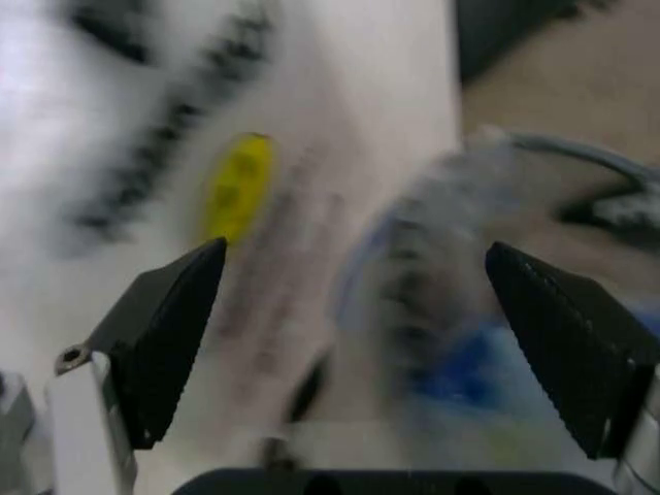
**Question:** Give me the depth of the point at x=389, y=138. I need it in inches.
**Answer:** The point at x=389, y=138 sits about 21.7 in away.

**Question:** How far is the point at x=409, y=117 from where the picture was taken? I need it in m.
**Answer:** It's roughly 0.572 m from the lens.

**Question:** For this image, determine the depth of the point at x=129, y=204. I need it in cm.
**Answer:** I'd say 27.0 cm.

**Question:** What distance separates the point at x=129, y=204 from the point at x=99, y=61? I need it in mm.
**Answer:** It comes to 81 mm.

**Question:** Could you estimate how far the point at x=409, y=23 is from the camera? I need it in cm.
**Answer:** Looks like 51.2 cm.

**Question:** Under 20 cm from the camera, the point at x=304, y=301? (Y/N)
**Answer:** N

